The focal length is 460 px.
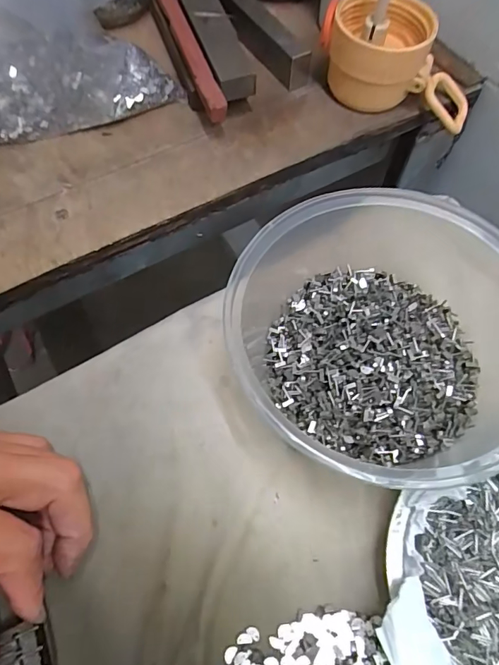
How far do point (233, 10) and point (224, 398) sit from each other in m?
0.267

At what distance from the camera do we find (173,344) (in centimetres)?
27.0

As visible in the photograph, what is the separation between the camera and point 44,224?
27.3 centimetres

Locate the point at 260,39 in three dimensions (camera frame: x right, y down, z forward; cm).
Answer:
(0.7, -19.6, 30.6)

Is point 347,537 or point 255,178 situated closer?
point 347,537

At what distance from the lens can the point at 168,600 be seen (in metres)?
0.208

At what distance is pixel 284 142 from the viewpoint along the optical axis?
300 mm

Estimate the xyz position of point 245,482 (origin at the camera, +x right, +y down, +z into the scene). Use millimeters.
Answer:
(-2, 76, 232)

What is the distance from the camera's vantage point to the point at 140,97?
0.302 metres

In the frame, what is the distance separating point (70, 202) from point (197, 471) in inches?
6.99

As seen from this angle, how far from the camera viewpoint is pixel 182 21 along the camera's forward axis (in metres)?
0.310

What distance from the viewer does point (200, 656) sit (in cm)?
19.8

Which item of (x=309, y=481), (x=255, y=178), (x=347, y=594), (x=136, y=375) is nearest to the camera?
(x=347, y=594)

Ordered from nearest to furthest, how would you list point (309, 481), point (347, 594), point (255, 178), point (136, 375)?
point (347, 594), point (309, 481), point (136, 375), point (255, 178)

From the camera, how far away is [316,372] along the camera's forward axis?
232 mm

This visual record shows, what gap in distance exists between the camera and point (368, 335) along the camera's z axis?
0.227m

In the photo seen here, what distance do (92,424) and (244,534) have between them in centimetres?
9.7

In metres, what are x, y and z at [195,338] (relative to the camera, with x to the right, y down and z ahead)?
(-0.031, 0.004, 0.270)

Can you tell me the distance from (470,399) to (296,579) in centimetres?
11.8

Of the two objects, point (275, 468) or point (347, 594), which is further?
point (275, 468)

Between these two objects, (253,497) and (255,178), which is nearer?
(253,497)

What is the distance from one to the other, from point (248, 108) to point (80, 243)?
15.0 cm

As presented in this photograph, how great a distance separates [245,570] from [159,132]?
26.5cm
